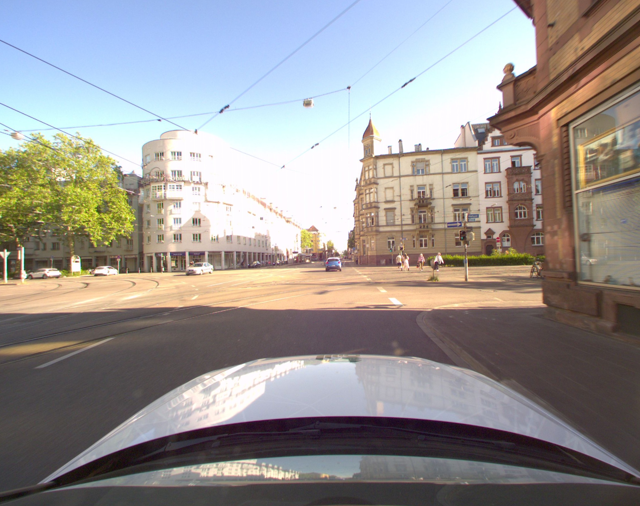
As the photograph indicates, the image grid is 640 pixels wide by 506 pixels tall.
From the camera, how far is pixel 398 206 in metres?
43.3

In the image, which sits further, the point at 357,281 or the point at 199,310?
the point at 357,281

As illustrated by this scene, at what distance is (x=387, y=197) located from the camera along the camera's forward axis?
1725 inches

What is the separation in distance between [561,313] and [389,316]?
3.53 metres

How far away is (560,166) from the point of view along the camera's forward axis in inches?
206

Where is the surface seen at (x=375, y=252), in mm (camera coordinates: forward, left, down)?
(44070, -9212, -170)

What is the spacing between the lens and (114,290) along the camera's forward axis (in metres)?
16.8

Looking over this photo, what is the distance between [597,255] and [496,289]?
7615 mm

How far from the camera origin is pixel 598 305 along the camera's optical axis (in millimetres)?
4453

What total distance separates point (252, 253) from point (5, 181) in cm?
3818

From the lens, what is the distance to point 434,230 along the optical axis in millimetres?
41825

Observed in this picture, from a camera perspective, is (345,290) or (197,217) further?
(197,217)

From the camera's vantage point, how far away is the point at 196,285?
18.7 m

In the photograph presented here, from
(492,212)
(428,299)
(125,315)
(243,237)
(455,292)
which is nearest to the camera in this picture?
(125,315)

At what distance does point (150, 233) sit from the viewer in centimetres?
4942

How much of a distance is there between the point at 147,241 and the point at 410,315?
5431 cm

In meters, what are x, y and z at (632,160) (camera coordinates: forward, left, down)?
(3.91, -4.82, -1.40)

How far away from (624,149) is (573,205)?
1172mm

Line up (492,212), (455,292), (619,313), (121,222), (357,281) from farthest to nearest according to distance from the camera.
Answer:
(121,222), (492,212), (357,281), (455,292), (619,313)

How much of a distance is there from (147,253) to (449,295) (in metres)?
53.2

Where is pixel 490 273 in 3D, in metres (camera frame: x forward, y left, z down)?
(19.44, -12.70, 1.49)

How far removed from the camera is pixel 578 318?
483 centimetres

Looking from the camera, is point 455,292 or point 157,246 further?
point 157,246
